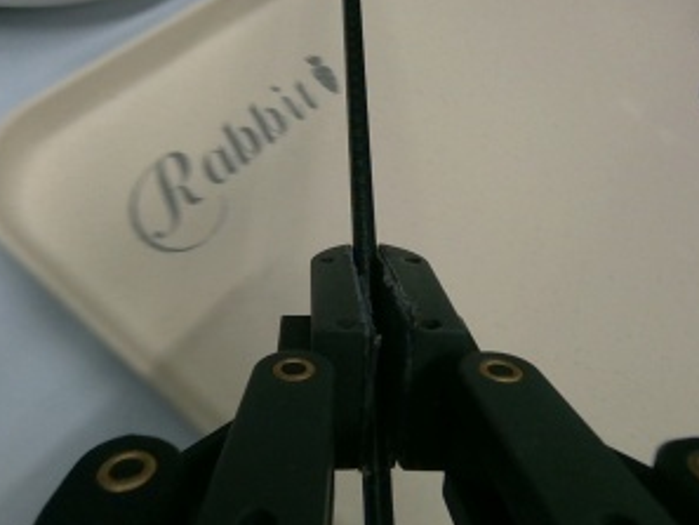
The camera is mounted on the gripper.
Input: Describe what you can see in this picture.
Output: Black gripper jaws are closed around a thin dark stick above a cream tray marked "Rabbit", which rests on a light blue surface.
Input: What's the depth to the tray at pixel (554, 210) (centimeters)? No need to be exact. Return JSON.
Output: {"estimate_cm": 20}
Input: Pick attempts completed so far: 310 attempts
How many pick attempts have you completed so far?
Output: I have completed 310 attempts so far.
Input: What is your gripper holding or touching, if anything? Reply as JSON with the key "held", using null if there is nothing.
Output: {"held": "thin dark stick"}
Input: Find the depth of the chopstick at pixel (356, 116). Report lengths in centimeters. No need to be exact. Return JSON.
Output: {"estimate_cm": 13}
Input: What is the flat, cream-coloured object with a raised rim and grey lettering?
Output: It is a tray.
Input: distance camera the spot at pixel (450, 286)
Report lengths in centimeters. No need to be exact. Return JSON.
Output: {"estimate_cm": 17}
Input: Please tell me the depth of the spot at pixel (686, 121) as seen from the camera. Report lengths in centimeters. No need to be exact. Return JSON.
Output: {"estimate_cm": 24}
